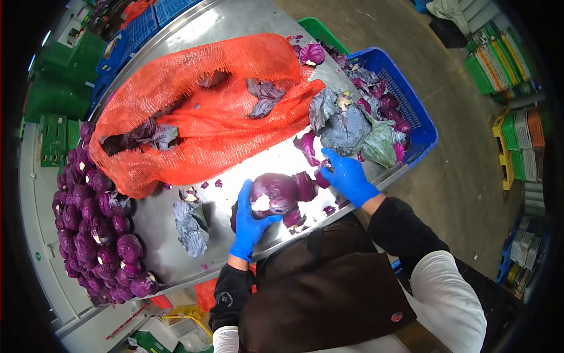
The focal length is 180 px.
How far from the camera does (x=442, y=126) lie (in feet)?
4.478

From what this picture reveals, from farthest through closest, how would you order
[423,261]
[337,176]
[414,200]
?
[414,200] → [337,176] → [423,261]

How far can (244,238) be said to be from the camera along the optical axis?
393 mm

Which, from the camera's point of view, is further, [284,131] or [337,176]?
[284,131]

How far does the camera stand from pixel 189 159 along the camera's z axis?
0.474 metres

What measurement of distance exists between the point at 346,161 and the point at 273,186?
17.6 cm

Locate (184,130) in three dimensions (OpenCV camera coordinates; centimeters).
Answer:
(-32.2, -15.3, 51.5)

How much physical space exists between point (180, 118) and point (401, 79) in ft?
3.586

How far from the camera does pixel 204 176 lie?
0.504 meters

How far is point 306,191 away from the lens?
489 mm

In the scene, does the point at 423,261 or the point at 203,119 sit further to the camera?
the point at 203,119

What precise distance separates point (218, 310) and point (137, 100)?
2.124 ft

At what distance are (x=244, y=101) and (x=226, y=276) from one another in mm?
503

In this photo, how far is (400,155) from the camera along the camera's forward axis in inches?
18.92

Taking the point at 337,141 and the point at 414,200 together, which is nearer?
the point at 337,141

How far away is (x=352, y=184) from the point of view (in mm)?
373

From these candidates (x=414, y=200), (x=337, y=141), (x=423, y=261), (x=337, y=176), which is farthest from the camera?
(x=414, y=200)

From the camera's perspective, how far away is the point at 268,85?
520mm

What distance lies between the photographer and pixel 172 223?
57.6 cm

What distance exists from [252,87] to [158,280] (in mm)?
961

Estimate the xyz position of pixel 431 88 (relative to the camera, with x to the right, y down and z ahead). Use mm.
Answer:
(1745, -1033, 1369)

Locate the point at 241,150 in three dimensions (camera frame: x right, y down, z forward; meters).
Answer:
(-0.112, -0.073, 0.487)

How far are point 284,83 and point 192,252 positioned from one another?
0.628 metres
